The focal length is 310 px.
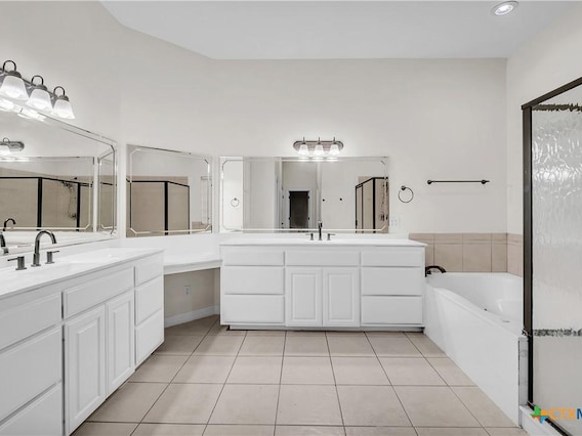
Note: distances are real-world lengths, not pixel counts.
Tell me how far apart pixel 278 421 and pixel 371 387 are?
2.26ft

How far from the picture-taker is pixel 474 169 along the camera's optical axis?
3.38 meters

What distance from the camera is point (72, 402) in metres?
1.50

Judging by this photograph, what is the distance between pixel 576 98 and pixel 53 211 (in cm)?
301

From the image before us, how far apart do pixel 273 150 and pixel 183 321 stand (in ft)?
6.77

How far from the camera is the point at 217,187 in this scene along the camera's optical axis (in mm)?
3431

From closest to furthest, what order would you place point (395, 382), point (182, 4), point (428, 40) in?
1. point (395, 382)
2. point (182, 4)
3. point (428, 40)

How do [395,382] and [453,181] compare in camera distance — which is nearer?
[395,382]

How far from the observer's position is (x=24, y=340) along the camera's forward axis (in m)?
1.24

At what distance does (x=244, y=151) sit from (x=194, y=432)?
8.49 ft

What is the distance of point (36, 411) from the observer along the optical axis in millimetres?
1291

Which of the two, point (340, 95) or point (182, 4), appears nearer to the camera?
point (182, 4)

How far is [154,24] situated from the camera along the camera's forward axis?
9.19 ft

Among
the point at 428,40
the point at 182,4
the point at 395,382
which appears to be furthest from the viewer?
the point at 428,40

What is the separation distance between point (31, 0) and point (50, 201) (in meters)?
1.29

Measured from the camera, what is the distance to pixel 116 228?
9.18 ft

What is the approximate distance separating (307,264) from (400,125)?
1854 mm

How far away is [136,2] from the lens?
8.34 feet

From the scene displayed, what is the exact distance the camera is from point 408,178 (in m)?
3.41

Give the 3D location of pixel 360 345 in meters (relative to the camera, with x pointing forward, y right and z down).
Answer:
(2.71, 0.60, 1.12)

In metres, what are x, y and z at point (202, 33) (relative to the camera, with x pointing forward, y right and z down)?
(2.91, -0.83, -1.74)

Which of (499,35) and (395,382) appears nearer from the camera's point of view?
(395,382)

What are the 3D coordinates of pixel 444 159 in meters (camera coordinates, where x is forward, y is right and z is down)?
(3.40, 1.68, -0.65)
